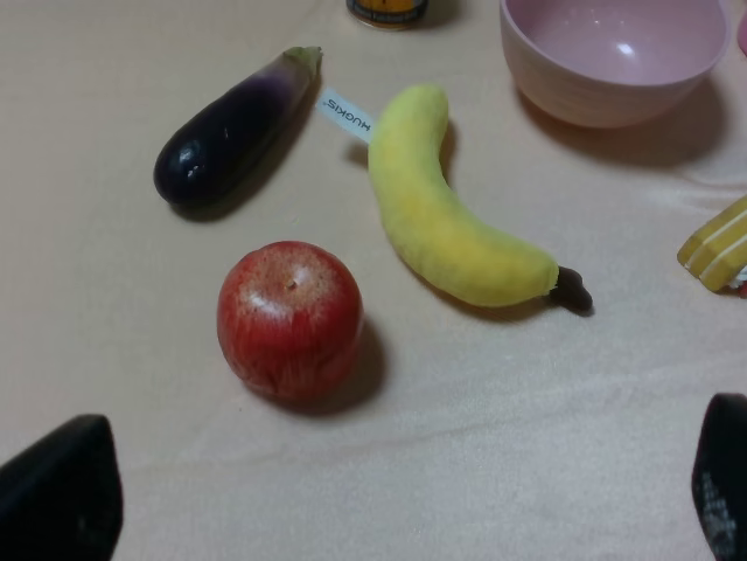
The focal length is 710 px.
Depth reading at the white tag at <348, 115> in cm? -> 44.1 cm
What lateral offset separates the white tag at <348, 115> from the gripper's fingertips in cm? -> 2.1 cm left
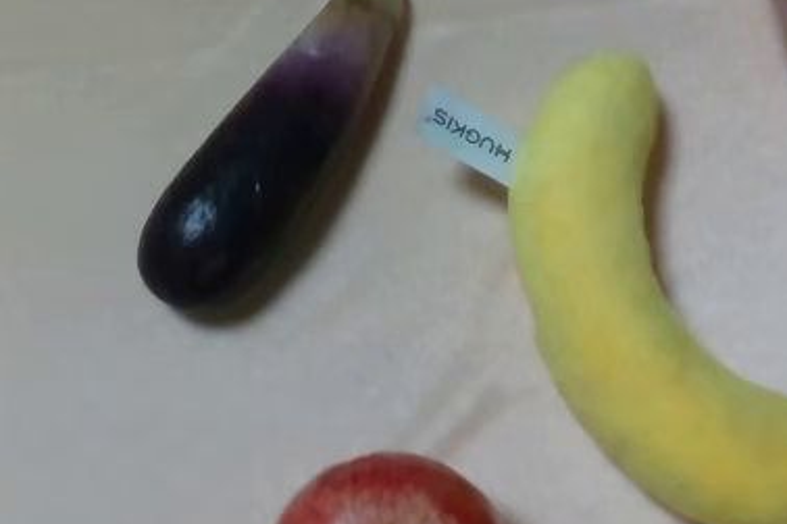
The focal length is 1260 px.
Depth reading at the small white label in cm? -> 41.4 cm
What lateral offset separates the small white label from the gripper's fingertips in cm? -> 6.7 cm right
